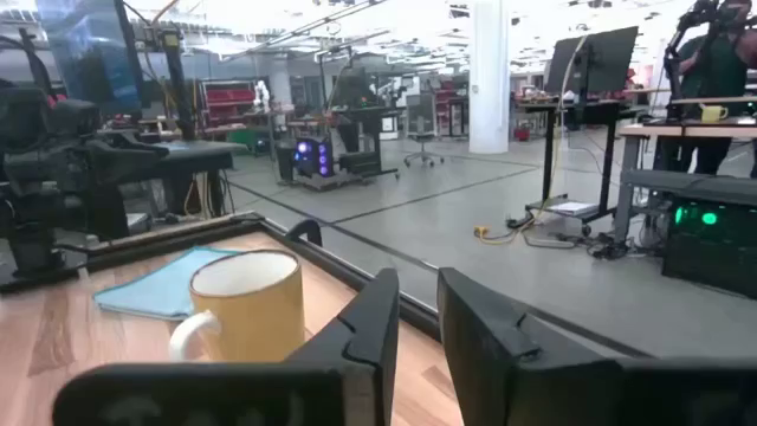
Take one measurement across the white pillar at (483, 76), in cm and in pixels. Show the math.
Real span ≈ 50.4 cm
Edge pixels: (469, 76), (508, 77)
Span in pixels = sqrt((508 - 469)^2 + (77 - 76)^2) = 39 px
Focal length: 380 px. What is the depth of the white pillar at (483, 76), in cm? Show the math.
Depth = focal length * real span / span in pixels = 380 * 50.4 / 39 = 491.1 cm
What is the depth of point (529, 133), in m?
6.004
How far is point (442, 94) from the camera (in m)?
5.828
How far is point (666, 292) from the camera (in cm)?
205.3
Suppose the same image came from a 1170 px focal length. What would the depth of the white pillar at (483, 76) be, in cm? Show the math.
Depth = focal length * real span / span in pixels = 1170 * 50.4 / 39 = 1512.0 cm
